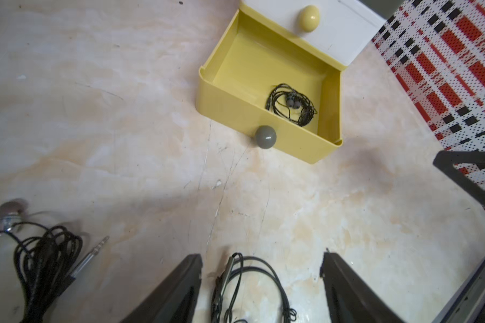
the yellow knob located at x=310, y=15 L/R of the jaws = right
Wrist camera up/down from the gripper's centerline toward the yellow knob located at x=310, y=15 = up
remaining end effector advance to the yellow knob located at x=310, y=15 = 23 centimetres
jaws-to-grey knob located at x=265, y=134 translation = 0 centimetres right / 1 centimetre up / 15 centimetres forward
